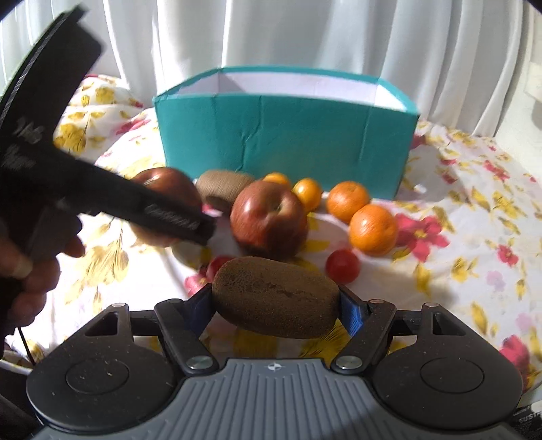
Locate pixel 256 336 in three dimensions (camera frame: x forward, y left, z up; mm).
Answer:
(167, 13, -77)

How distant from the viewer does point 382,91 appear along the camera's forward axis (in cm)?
33.5

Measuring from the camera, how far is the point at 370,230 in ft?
0.657

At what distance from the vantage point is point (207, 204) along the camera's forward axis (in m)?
0.254

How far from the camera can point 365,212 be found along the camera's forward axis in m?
0.209

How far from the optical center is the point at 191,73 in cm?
48.0

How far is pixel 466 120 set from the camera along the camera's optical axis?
48.5 centimetres

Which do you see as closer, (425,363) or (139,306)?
(425,363)

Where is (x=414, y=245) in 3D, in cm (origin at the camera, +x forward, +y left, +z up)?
(22.6, -14.0, -1.7)

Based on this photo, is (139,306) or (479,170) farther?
(479,170)

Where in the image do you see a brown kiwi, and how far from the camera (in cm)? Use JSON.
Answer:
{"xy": [276, 298], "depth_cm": 11.2}

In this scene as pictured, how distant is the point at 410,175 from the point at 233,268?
0.307m

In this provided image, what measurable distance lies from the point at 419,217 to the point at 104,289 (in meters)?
0.339

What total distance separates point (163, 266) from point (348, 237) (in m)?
0.174

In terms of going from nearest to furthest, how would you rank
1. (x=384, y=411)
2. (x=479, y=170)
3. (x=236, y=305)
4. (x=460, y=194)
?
1. (x=384, y=411)
2. (x=236, y=305)
3. (x=460, y=194)
4. (x=479, y=170)

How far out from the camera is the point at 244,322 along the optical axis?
11.1cm

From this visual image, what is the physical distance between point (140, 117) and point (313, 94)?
404 mm

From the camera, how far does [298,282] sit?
11.9 cm
